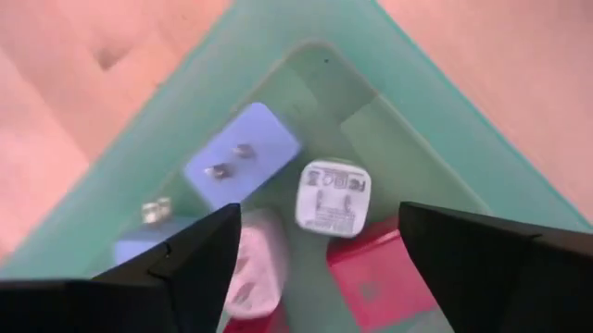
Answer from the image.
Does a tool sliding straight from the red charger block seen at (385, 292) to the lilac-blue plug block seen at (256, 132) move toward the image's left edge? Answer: Yes
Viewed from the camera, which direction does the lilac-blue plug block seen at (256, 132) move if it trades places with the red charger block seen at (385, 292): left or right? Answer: Right
